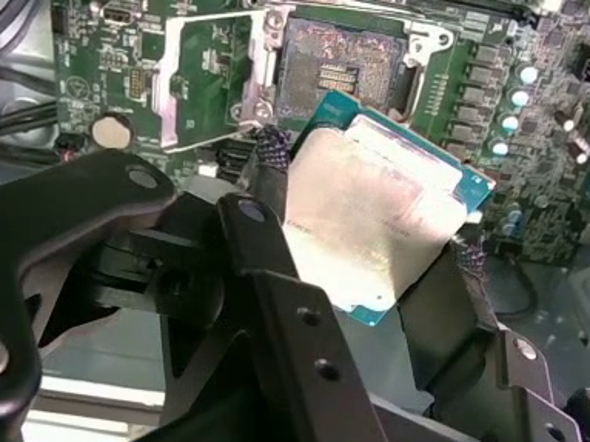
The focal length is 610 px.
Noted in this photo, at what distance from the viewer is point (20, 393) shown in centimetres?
6.3

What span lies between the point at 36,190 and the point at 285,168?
0.056 metres

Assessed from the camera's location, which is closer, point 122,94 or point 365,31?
point 365,31

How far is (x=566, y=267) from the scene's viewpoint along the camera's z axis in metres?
0.362

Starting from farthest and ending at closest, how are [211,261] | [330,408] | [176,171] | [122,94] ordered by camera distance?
[176,171] > [122,94] > [211,261] > [330,408]

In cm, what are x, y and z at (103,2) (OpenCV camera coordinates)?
(-9.1, -10.4, 30.1)

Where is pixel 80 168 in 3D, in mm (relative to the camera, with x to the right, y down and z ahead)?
(-34, -8, 100)

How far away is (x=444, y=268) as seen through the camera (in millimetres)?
143

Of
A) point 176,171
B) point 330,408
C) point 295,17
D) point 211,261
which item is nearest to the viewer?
point 330,408

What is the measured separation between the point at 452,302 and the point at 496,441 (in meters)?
0.045

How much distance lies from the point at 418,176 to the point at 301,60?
0.185 m

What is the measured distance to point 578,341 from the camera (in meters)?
0.291

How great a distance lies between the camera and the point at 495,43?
0.988 feet

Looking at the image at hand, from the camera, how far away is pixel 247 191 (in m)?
0.129

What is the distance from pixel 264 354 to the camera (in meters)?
0.080

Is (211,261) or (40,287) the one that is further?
(211,261)

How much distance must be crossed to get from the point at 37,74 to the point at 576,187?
303mm

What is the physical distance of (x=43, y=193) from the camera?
9.1cm

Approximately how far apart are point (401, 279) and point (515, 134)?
0.676 feet

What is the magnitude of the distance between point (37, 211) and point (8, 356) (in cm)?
2.7

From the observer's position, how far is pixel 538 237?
0.358 m

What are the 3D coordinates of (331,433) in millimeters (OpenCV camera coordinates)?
(4, 24, 69)

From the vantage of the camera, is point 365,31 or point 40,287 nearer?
point 40,287
